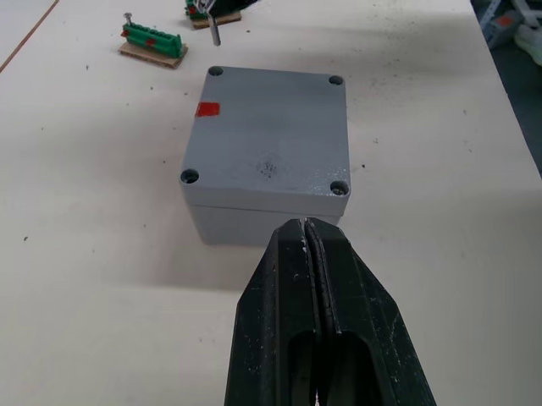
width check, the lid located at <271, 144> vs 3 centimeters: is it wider yes
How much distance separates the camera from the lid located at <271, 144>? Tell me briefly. That's 14.7 centimeters.
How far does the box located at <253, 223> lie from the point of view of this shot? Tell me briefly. Its depth is about 15.6 centimeters.
